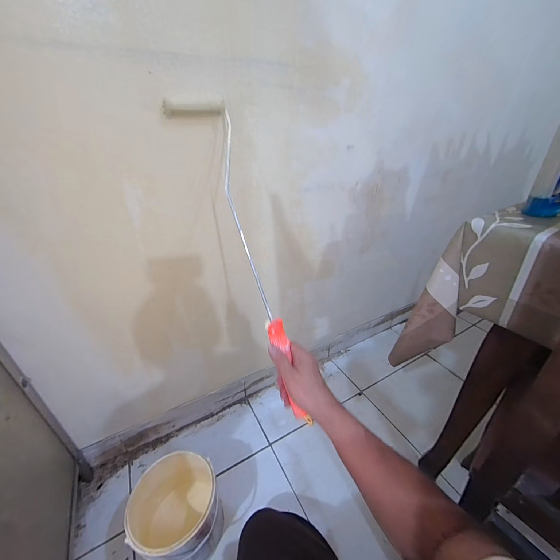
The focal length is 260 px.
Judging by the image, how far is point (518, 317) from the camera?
1.236 ft

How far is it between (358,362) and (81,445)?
3.409 ft

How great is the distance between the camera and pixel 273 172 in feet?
2.115

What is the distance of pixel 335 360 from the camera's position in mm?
1177

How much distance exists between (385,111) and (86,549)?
1384 millimetres

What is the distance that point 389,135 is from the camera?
2.593 ft

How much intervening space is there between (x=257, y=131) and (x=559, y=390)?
24.95 inches

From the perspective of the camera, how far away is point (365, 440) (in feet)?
1.147

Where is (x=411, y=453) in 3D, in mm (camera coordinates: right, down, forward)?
(424, 561, 828)

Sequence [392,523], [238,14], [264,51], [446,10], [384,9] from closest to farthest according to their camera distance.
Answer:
[392,523], [238,14], [264,51], [384,9], [446,10]

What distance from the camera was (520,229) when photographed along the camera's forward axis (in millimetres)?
355

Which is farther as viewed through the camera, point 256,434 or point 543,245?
point 256,434

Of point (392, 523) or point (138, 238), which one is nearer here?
point (392, 523)

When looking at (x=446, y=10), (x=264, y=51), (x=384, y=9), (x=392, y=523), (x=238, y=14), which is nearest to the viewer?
(x=392, y=523)

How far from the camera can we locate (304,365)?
38.5 cm

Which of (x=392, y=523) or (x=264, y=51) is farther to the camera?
(x=264, y=51)

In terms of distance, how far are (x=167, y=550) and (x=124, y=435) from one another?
393 mm

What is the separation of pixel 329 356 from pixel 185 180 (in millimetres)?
954

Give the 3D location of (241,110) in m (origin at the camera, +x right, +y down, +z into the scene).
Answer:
(-0.081, -0.363, 0.548)

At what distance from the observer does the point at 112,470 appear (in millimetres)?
779

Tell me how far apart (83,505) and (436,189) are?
1579 millimetres

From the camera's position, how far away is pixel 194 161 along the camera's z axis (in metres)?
0.547

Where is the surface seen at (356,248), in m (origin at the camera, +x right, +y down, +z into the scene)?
(0.290, -0.119, 0.969)
